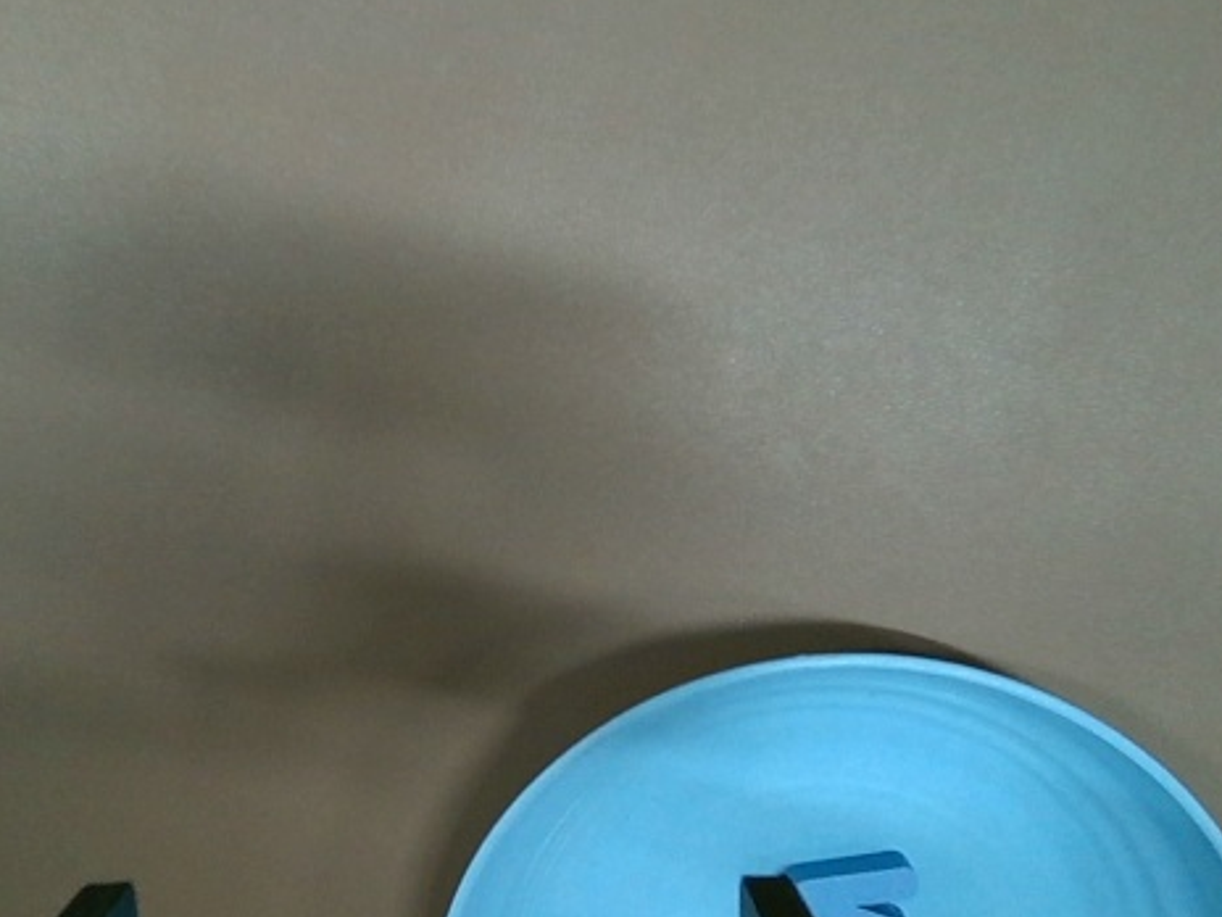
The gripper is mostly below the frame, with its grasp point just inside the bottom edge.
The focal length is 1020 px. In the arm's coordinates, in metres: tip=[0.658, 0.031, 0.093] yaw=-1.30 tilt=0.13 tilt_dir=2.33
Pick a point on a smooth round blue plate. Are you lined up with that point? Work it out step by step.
Smooth round blue plate: pixel (1033, 754)
Spot straight below the gripper: (504, 691)
Gap right in the picture ≈ 0.126 m
Gap up in the picture ≈ -0.009 m
Picture right, in the arm's axes = (cos(yaw), sin(yaw)) = (cos(-1.30), sin(-1.30)) = (0.267, -0.964)
Picture up, in the arm's axes = (-sin(yaw), cos(yaw)) = (0.964, 0.267)
Move = gap right · picture right + gap up · picture up = 0.126 · (0.267, -0.964) + (-0.009) · (0.964, 0.267) = (0.025, -0.124) m
Goal = tip + move = (0.658, 0.031) + (0.025, -0.124) = (0.683, -0.093) m
Length of the move = √(0.025² + (-0.124)²) = 0.126 m
Lined up (within 0.02 m)? 0.126 ≥ 0.02, so no
